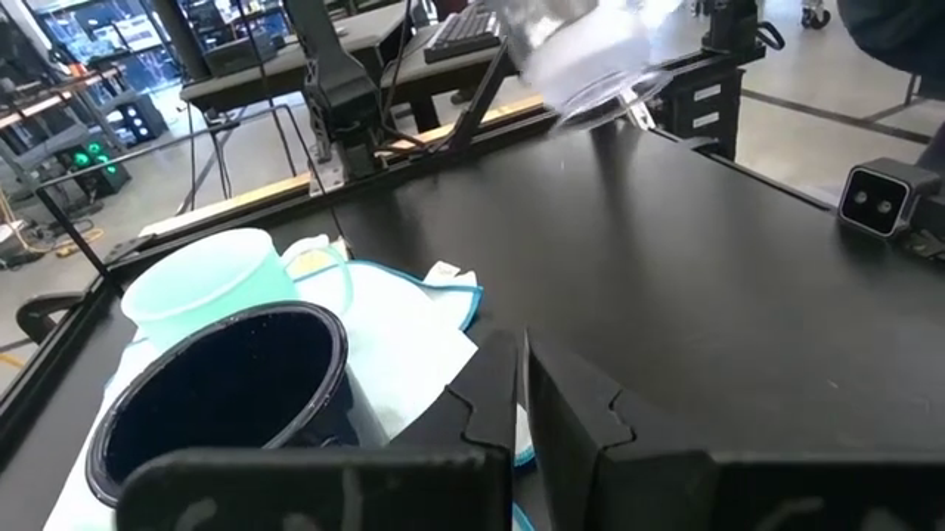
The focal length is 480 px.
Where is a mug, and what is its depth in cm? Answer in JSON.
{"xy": [251, 388], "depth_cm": 23.8}
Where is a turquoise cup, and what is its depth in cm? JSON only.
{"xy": [222, 278], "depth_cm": 27.0}
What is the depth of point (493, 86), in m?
0.69
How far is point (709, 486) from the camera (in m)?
0.04
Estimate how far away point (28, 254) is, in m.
3.17
